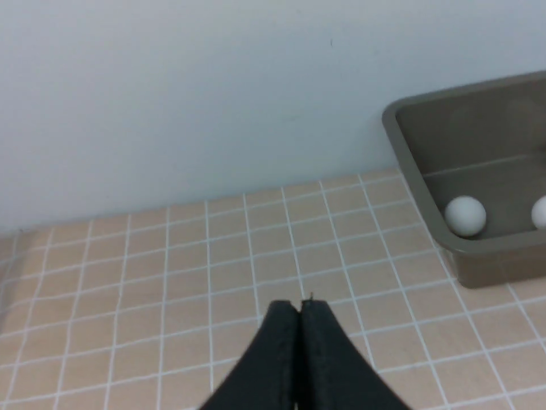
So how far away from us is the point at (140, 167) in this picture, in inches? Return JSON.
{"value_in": 23.9}
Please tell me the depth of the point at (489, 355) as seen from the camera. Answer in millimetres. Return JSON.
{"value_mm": 434}
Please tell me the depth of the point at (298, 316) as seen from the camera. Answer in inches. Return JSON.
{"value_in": 4.1}
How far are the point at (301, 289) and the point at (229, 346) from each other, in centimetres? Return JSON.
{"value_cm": 9.1}
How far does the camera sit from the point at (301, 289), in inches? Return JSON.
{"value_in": 20.4}
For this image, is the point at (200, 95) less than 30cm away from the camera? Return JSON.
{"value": false}
